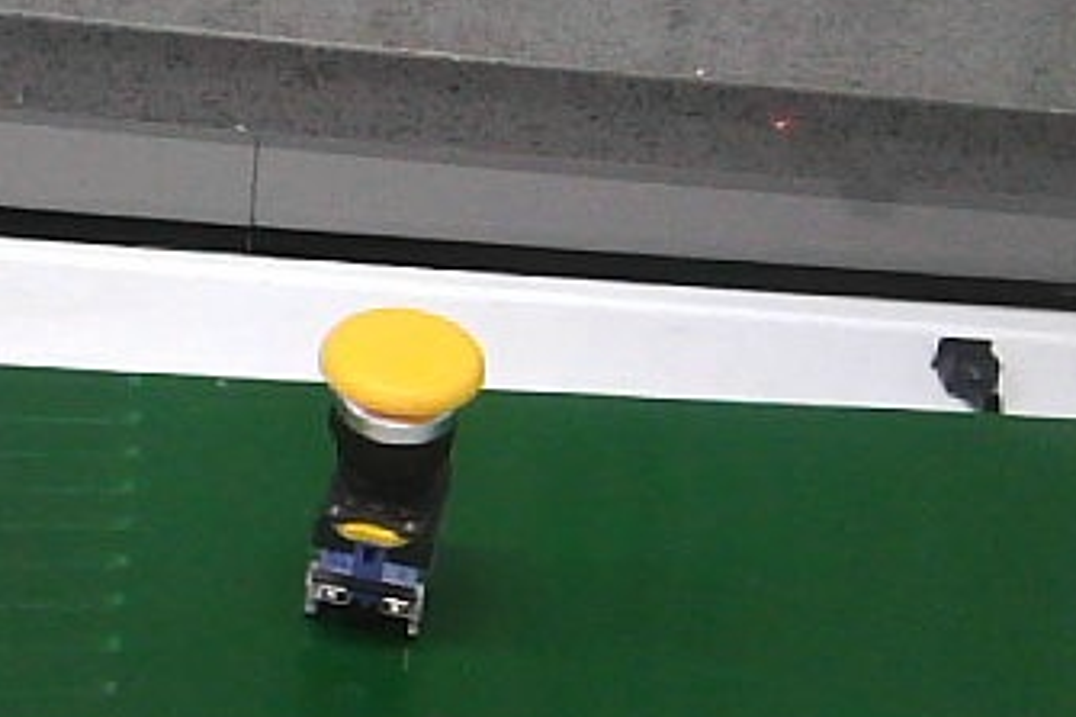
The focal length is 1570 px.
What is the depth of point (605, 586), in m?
0.413
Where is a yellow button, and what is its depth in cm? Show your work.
Pixel: (403, 361)
Endpoints: (322, 364), (483, 364)
Apparent span = 483 − 322 = 161 px
Physical span ≈ 3.6 cm
Depth = focal length × physical span / apparent span = 1570 × 3.6 / 161 = 35.1 cm
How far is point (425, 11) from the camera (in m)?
0.620
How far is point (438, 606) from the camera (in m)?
0.400
